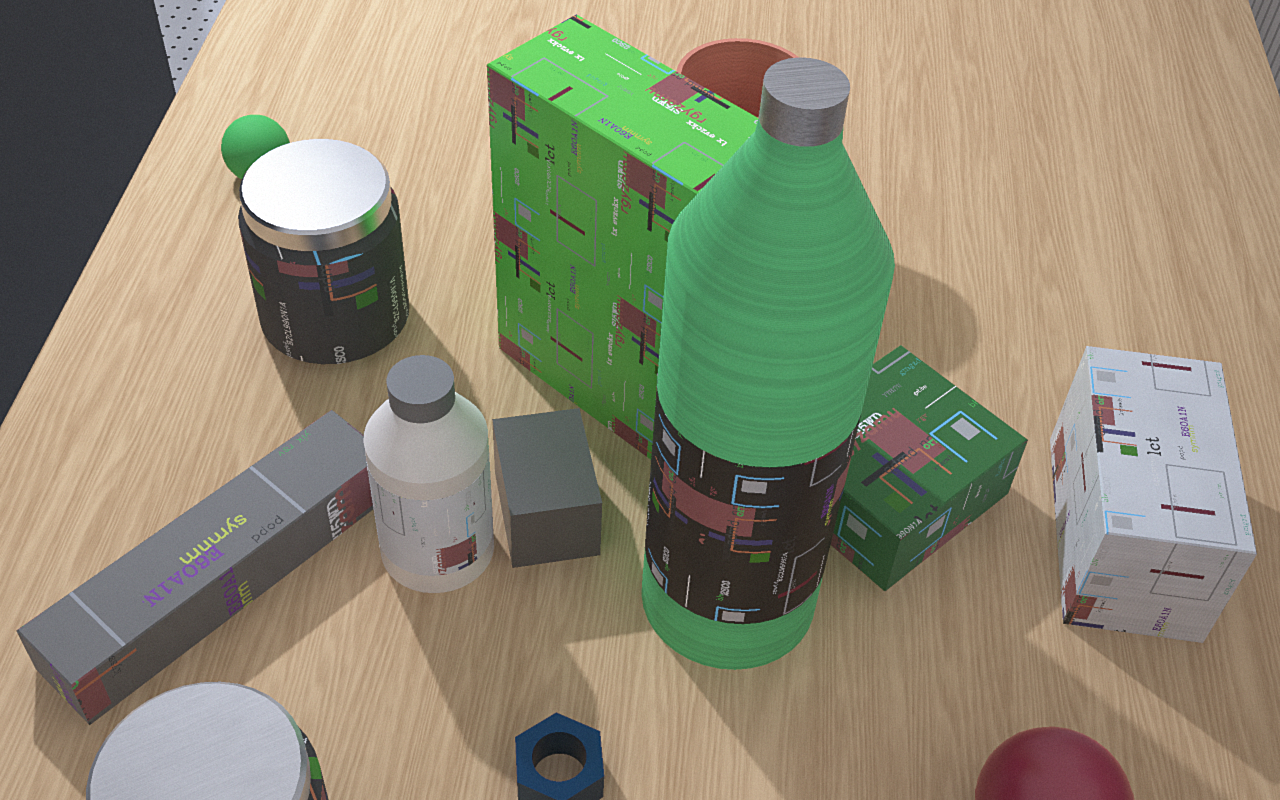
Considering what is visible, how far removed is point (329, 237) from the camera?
0.755m

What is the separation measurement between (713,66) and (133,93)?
3.082 ft

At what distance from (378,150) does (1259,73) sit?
0.637m

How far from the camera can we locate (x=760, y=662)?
70.3 cm

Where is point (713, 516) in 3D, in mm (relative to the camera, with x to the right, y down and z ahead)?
(31, 50, 619)

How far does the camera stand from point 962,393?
2.522 feet

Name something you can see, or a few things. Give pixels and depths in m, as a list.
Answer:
- bottle (762, 378): 0.550 m
- box (201, 568): 0.687 m

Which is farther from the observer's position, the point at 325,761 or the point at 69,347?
the point at 69,347

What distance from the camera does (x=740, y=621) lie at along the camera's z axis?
0.672 meters

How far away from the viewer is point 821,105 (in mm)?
493

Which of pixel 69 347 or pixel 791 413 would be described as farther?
pixel 69 347

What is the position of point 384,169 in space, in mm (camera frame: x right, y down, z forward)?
(-139, -125, 787)

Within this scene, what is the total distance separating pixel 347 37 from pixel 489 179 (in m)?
0.190

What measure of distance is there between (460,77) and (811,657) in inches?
20.08

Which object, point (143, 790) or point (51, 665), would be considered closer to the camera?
point (143, 790)

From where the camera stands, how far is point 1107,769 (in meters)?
0.606

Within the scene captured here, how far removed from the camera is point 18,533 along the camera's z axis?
0.739 metres

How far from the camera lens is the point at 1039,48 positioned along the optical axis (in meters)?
1.068
